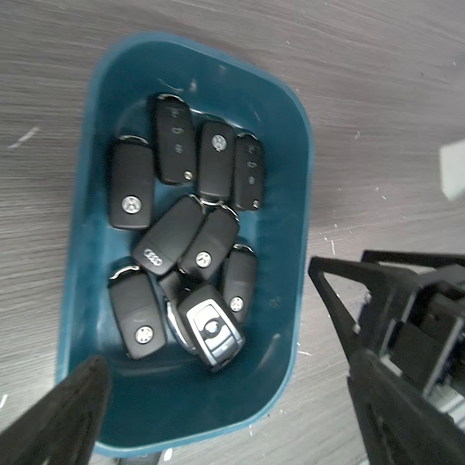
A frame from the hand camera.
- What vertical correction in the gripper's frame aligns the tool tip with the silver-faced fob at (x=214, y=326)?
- Down 0.075 m
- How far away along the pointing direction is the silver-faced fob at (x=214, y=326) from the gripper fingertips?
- 0.090 m
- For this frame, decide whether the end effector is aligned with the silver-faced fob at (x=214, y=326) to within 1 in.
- No
